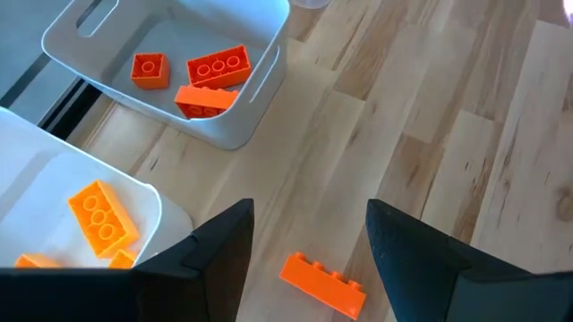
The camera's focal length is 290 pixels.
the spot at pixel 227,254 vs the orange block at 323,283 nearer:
the spot at pixel 227,254
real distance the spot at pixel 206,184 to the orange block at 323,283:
143 mm
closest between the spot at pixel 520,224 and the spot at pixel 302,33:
the spot at pixel 520,224
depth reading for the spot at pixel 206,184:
282 mm
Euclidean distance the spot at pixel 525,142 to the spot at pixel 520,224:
80 mm
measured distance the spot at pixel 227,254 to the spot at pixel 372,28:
334 mm
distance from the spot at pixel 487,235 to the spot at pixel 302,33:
279 mm
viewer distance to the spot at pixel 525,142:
273 mm
